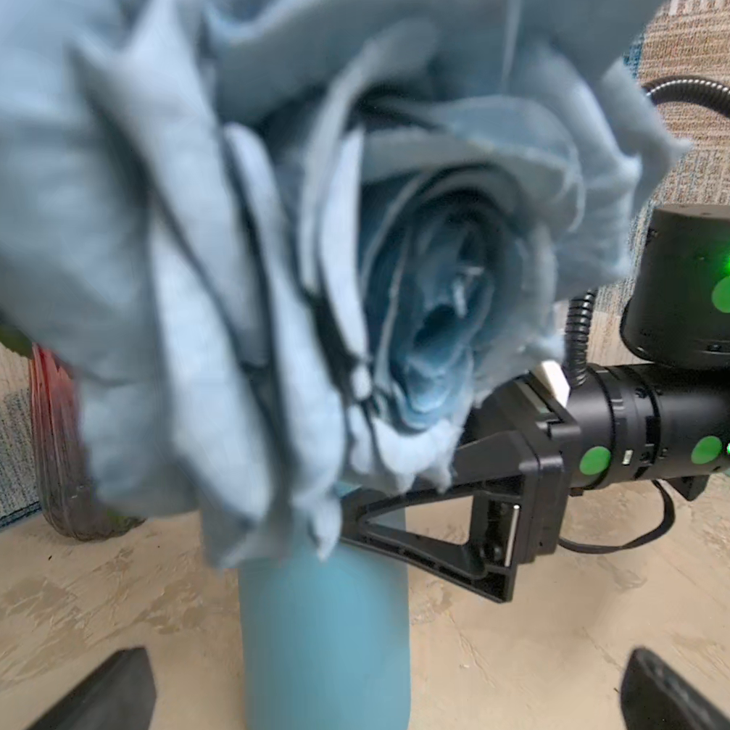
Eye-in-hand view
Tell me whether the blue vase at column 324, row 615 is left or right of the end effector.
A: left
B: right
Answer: A
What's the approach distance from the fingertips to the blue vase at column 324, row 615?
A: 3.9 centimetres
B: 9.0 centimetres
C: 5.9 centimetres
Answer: B
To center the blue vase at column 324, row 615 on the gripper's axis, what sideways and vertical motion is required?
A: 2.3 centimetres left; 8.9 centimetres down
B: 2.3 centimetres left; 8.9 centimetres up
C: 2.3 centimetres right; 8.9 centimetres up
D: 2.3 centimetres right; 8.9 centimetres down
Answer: A
